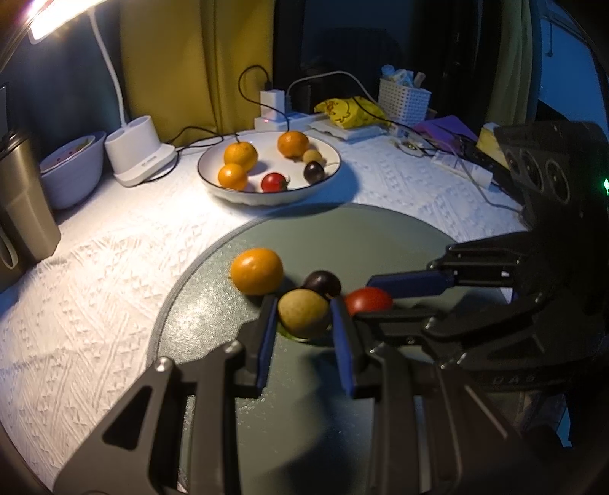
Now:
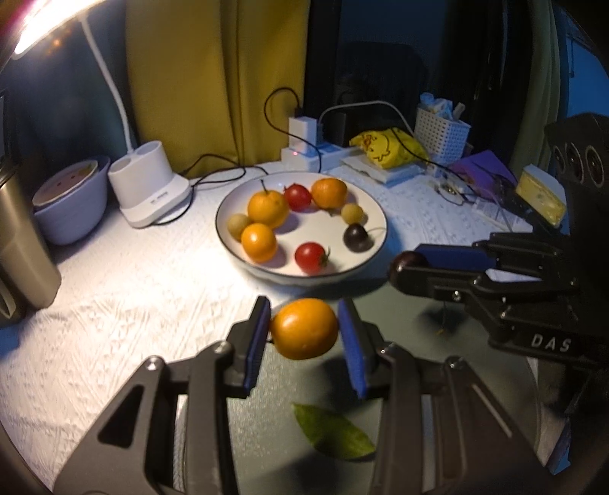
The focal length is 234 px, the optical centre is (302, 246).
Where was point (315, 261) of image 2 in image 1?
[276, 185]
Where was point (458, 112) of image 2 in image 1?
[419, 81]
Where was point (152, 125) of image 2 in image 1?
[142, 103]
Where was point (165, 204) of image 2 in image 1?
[154, 165]
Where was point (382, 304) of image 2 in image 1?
[336, 219]
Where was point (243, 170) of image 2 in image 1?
[221, 138]
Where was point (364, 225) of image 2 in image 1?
[323, 167]
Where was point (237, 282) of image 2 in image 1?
[214, 210]
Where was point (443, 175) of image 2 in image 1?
[404, 134]
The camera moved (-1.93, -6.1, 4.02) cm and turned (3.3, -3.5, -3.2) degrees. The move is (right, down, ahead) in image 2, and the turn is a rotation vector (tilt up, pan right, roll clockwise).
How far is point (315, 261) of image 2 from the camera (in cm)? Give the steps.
Match in image 1: (276, 185)
Lens distortion: small
Corrected for the turn = (276, 185) rotated by (-3.3, 3.5, 3.2) degrees = (294, 198)
Parallax in y = 198 − 261 = -63 px
Pixels from centre = 198 − 246 = -48 px
Depth = (focal length × move down − pixels from centre × move ahead) / parallax = (234 × (-6.1) − (-48) × 4.02) / (-63) = (-1427.4 − (-192.96)) / (-63) = -1234.44 / (-63) = 19.6 cm
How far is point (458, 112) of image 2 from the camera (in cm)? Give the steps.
Match in image 1: (419, 81)
Lens distortion: too large to triangulate
Depth ≈ 35.7 cm
